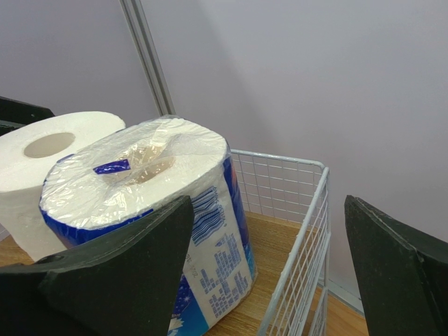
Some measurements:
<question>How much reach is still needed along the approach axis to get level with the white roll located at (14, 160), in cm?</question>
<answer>Something like 5.6 cm.</answer>
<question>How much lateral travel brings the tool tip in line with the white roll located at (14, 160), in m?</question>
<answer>0.181 m left or so.</answer>
